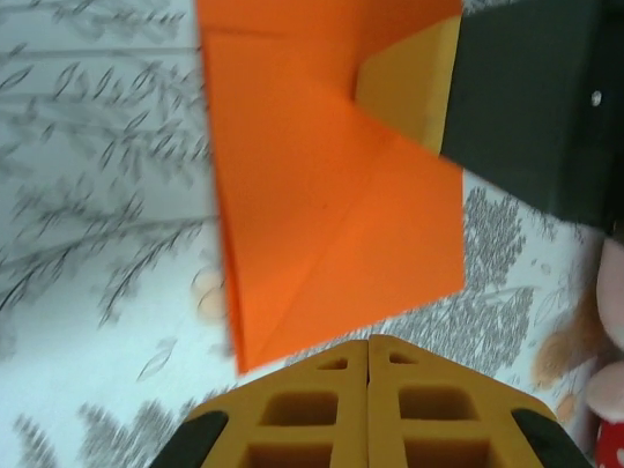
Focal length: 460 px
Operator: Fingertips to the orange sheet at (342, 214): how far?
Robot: 63 mm.
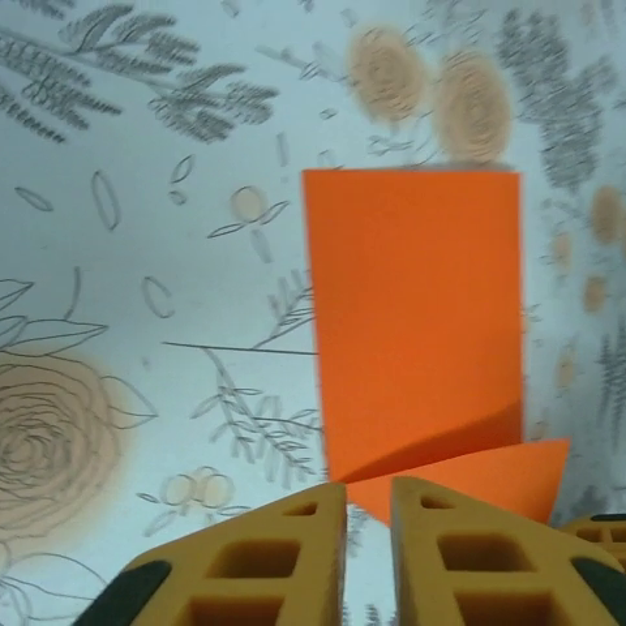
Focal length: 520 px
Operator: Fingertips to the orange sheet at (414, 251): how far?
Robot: 99 mm.
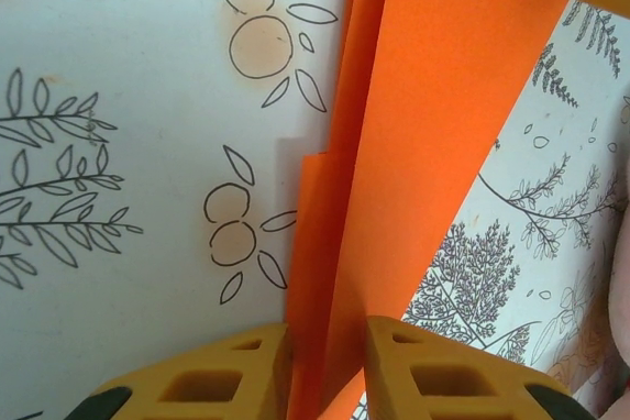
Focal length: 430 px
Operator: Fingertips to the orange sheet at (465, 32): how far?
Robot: 73 mm.
